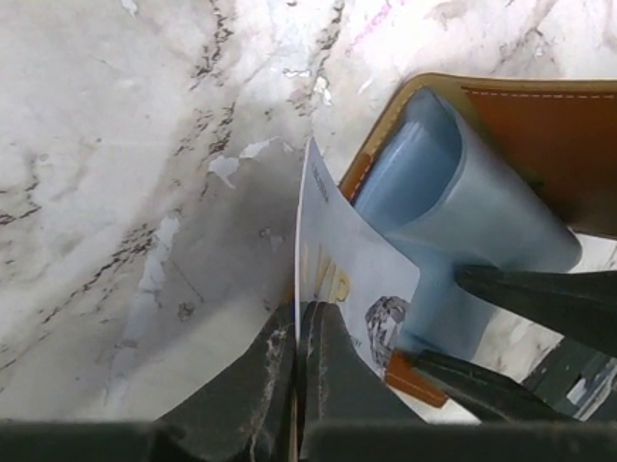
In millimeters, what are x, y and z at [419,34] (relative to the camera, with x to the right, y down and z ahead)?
(33, -58, 182)

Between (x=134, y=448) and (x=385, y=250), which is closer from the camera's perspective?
(x=134, y=448)

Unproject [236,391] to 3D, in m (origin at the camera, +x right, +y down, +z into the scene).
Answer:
(-0.010, 0.023, 0.089)

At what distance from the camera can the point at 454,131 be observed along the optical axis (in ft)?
0.600

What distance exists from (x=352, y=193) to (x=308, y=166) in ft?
0.116

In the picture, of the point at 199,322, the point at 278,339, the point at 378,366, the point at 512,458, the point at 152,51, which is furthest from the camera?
the point at 378,366

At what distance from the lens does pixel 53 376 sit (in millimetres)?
143

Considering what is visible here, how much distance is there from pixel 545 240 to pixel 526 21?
0.251ft

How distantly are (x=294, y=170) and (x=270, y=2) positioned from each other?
0.044m

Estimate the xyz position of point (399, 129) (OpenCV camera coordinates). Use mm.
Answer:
(27, -30, 181)

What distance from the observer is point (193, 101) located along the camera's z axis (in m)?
0.144

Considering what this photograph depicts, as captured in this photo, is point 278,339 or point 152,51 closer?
point 278,339

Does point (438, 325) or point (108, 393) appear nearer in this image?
point (108, 393)

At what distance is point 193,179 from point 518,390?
0.366 ft

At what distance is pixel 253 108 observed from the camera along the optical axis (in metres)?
0.155

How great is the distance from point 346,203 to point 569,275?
0.073 metres

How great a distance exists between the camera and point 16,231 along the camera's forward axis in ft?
0.423

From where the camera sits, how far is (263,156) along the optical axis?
16.0 centimetres

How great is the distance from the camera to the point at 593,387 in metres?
0.342

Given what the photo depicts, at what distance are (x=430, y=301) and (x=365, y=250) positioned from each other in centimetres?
4.2

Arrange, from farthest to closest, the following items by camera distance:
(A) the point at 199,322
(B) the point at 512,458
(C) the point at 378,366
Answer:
(C) the point at 378,366 > (A) the point at 199,322 > (B) the point at 512,458

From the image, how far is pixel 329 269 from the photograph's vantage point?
16.0 centimetres

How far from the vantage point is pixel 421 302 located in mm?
201
